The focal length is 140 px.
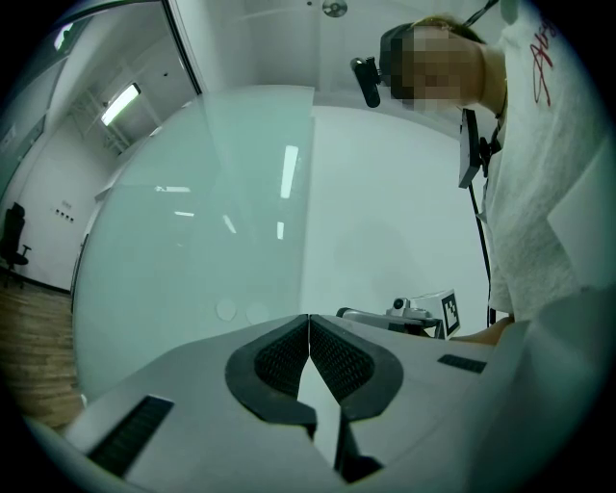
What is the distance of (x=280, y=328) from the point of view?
3.31 inches

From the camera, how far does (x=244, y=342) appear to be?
0.07m

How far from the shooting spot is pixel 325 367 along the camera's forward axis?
0.08 metres
